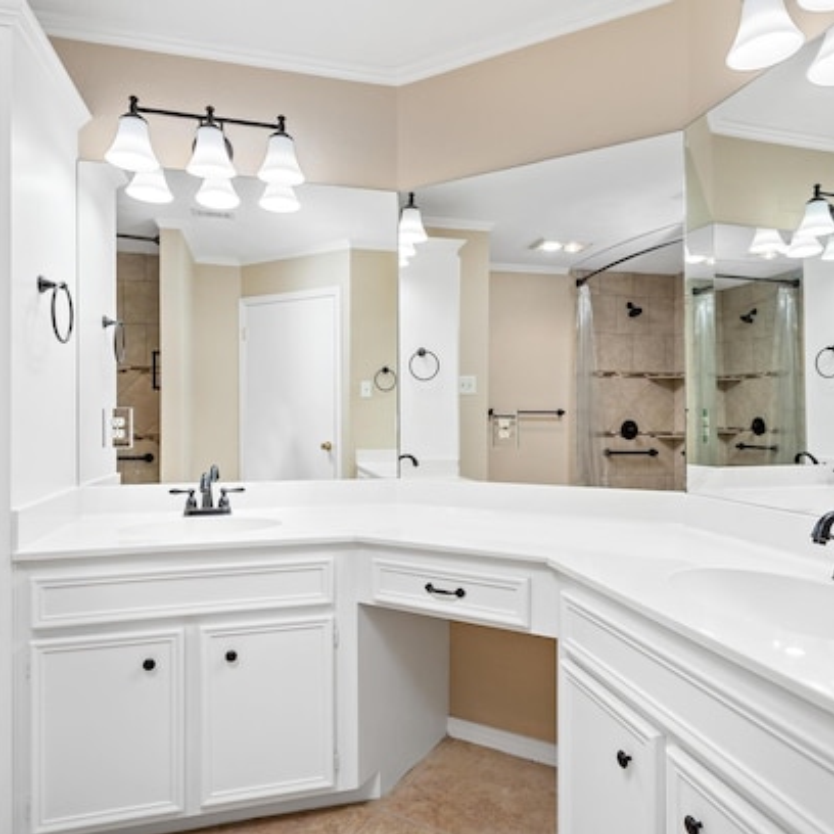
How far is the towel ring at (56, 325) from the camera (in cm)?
188.2
